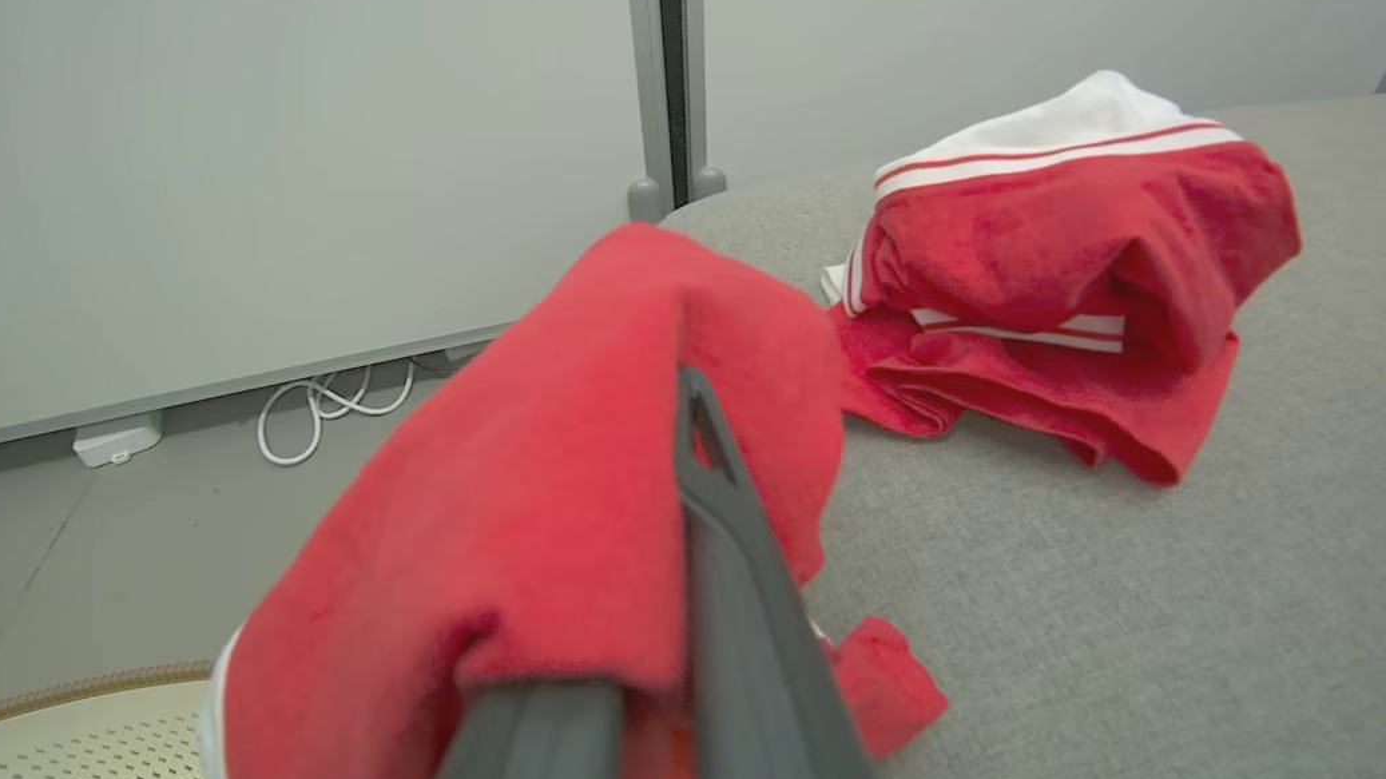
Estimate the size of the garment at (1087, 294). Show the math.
Real size: about 16.1 cm
Opposite edges: (874, 187), (1233, 368)
Apparent size = sqrt((1233 - 874)^2 + (368 - 187)^2) = 402 px
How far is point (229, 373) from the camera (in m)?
0.791
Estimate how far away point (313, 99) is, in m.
0.629
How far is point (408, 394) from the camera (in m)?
0.861
